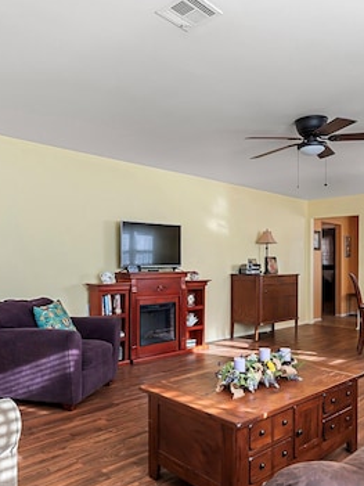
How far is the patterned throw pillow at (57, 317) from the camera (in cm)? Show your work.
Edges: (33, 307), (76, 331)
True size ≈ 43.3 cm
Size in the image = √((76 - 33)² + (331 - 307)²) = 49 px
Focal length ≈ 400 px
Distance from the camera = focal length × true size / size in the image = 400 × 43.3 / 49 = 353.5 cm
